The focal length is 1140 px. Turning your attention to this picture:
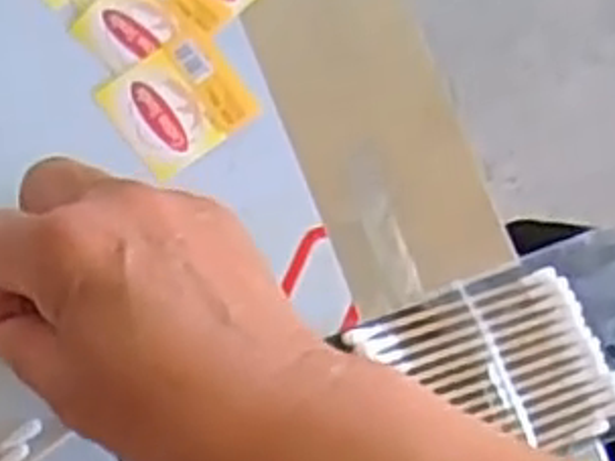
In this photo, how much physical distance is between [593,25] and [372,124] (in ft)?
1.966

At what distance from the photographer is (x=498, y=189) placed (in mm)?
915

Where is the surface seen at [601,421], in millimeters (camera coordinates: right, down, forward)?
(93, 62, 377)

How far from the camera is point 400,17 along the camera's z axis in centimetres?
40.1

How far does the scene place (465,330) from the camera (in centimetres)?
37.8

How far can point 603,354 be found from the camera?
383mm

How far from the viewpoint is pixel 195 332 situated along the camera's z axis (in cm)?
29.1

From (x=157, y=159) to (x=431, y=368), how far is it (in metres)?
0.113

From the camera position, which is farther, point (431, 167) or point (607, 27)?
point (607, 27)

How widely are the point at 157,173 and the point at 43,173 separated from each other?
51mm

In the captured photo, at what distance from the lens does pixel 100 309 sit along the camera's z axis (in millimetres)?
288

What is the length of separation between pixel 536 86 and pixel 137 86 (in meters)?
0.591

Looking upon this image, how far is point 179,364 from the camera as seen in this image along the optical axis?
285 millimetres

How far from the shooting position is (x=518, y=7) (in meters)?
0.940

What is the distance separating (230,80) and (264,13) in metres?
0.027

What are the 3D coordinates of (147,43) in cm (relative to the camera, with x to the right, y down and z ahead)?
(-5.5, -6.3, 39.3)

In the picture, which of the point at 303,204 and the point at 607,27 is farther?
the point at 607,27

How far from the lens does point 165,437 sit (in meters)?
0.290

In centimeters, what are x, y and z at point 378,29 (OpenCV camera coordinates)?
(2.3, -6.7, 40.0)

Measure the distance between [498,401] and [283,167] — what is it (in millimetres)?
104
